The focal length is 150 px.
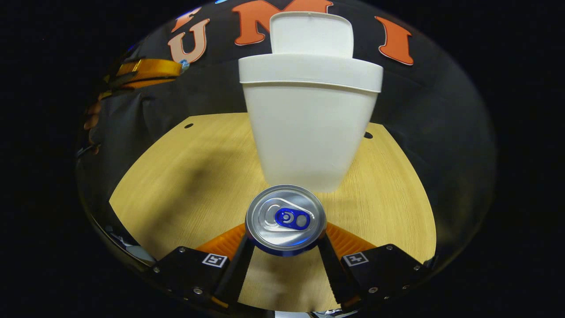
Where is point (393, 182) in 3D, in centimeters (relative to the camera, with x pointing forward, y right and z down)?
(26.6, 27.2, 5.6)

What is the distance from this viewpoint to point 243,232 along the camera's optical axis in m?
0.113

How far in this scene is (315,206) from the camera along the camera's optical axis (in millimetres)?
104

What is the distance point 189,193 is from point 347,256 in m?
0.293

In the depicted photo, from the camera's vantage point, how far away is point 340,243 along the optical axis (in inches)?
3.50

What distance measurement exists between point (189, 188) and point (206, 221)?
0.331ft

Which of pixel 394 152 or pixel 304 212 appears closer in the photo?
pixel 304 212

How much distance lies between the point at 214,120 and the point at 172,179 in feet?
1.133

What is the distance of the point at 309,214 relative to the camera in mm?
101

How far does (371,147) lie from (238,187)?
1.281ft

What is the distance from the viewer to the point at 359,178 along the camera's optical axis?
0.948 feet

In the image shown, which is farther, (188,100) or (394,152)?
(188,100)

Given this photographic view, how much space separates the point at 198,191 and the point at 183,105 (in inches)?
26.75

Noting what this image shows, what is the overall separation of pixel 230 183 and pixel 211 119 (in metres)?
0.421

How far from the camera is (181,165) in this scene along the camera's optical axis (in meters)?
0.301

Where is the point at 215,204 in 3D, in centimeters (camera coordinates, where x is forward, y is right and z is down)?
(22.3, -12.2, 8.5)

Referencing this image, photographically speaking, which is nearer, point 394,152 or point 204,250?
point 204,250

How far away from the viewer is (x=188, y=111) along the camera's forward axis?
2.039ft

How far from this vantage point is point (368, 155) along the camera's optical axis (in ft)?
1.133

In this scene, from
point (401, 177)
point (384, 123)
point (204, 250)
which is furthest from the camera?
point (384, 123)

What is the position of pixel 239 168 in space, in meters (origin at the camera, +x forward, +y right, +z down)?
(0.292, -0.093, 0.014)

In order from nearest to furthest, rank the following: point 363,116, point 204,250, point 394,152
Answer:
point 204,250 → point 363,116 → point 394,152

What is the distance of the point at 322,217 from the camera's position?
0.100 m
